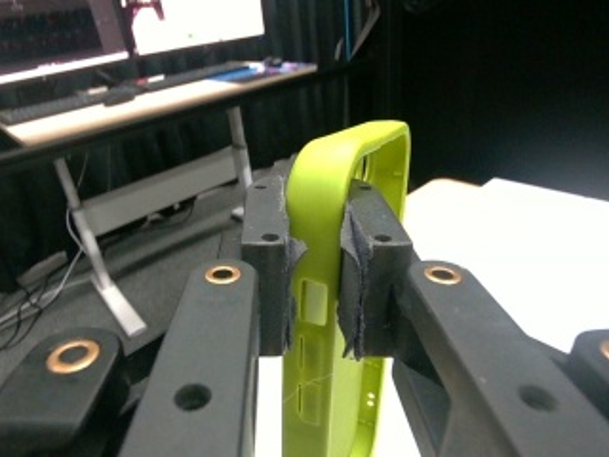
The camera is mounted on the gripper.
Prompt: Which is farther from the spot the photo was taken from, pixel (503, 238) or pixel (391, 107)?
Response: Pixel (391, 107).

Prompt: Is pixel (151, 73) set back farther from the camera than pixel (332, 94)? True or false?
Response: False.

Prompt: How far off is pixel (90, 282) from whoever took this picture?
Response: About 5.7 feet.

